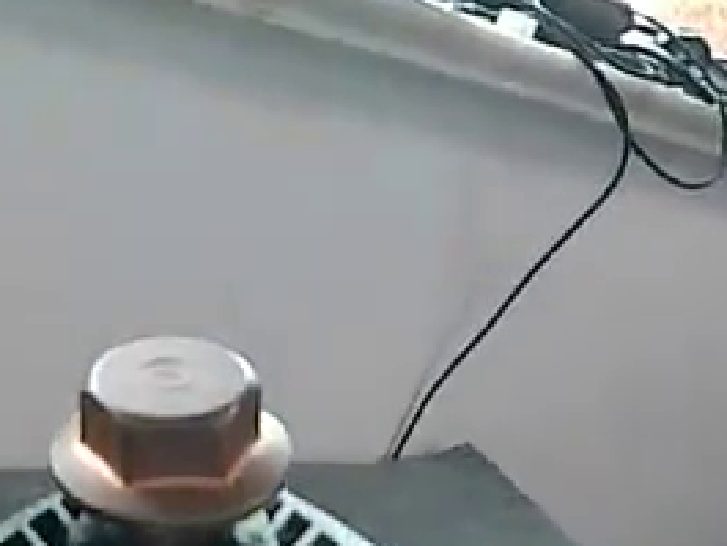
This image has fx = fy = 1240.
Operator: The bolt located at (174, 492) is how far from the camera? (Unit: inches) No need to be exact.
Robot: 4 in
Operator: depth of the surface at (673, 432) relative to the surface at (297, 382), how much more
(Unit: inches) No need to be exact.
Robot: 12 in
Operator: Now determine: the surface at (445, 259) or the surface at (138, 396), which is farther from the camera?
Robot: The surface at (445, 259)
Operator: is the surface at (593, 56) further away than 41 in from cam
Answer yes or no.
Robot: No
